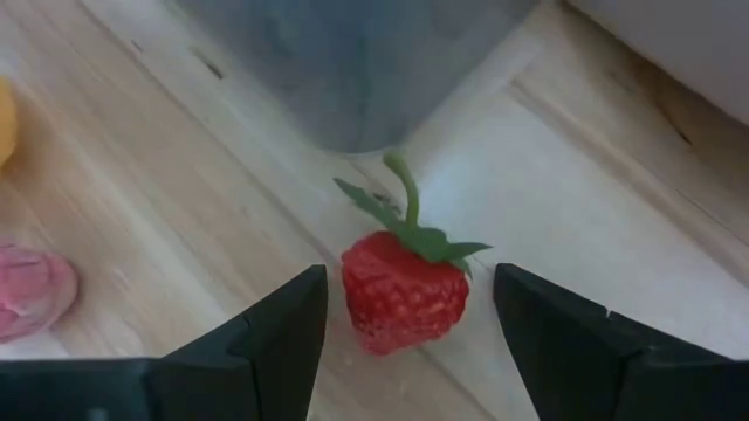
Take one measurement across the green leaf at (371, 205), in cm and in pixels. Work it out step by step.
Actual span ≈ 2.6 cm
Endpoints: (335, 179), (401, 227)
Span in pixels = √((401 - 335)² + (227 - 179)²) = 82 px
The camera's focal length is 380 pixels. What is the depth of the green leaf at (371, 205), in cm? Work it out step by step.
Distance = focal length · actual span / span in pixels = 380 · 2.6 / 82 = 12.0 cm
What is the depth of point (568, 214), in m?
0.115
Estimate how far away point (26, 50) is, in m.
0.136
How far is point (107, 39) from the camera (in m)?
0.135
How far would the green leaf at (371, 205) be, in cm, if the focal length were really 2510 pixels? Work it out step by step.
Distance = focal length · actual span / span in pixels = 2510 · 2.6 / 82 = 79.6 cm
